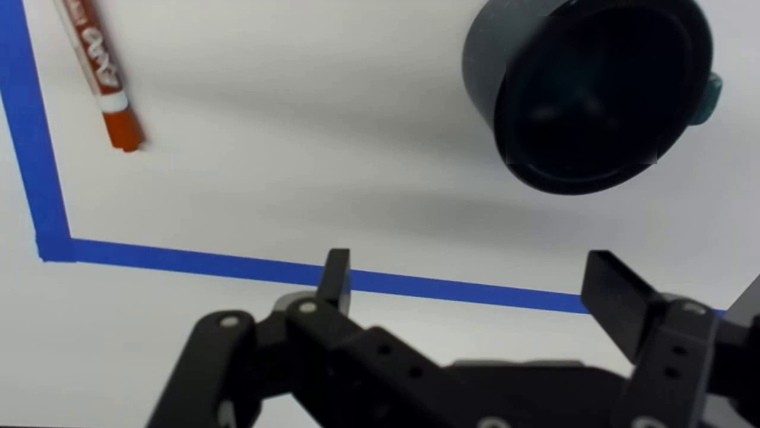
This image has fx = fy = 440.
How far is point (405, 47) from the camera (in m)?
0.269
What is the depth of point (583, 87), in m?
0.244
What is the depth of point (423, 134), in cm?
30.3
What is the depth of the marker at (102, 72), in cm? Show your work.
Actual size ≈ 2.0 cm
Edges: (86, 79), (117, 67)
Size in the image = √((117 - 86)² + (79 - 67)²) = 33 px
Depth = focal length × actual size / size in the image = 440 × 2.0 / 33 = 26.7 cm
